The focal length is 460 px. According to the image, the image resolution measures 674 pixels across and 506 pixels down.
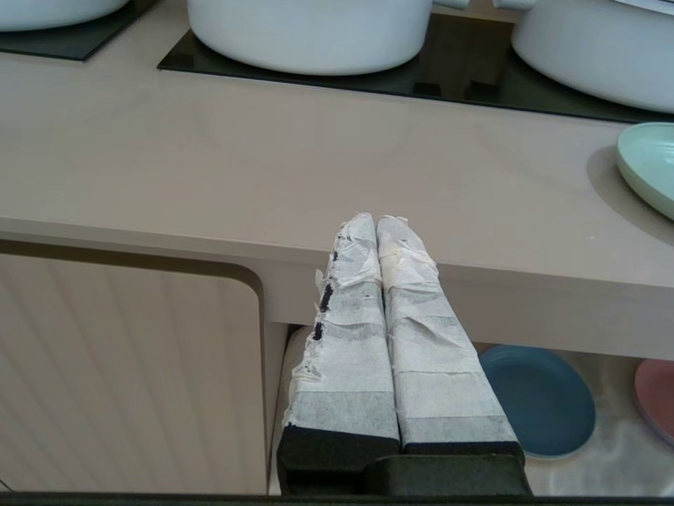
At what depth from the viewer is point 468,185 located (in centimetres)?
41.5

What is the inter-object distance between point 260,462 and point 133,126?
1.404 ft

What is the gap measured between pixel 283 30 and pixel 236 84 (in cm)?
7.8

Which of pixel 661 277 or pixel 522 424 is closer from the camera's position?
pixel 661 277

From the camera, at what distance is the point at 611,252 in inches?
14.33

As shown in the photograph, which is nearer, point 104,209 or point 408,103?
point 104,209

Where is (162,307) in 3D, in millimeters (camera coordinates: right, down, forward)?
(-146, 46, 382)

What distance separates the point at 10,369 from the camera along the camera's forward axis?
0.47 metres

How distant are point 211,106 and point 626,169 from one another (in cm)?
40.8

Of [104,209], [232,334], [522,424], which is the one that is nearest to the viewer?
[104,209]

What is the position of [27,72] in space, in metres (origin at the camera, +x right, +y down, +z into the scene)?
(-0.338, -0.196, 0.498)

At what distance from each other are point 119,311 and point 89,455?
1.104ft

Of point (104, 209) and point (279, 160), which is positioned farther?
point (279, 160)

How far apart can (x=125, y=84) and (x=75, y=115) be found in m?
0.08

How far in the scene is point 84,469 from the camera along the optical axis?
631 millimetres

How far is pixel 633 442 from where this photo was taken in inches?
27.80

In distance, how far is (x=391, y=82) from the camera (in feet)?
1.85

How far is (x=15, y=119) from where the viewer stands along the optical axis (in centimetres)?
42.5

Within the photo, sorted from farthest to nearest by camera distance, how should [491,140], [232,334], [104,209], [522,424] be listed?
[522,424] > [491,140] > [232,334] > [104,209]

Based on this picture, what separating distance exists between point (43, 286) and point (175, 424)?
0.24m

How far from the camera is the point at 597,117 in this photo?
55.2cm

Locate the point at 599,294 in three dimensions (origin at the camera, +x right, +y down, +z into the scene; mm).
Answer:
(204, 32, 352)

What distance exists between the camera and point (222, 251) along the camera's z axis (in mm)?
335
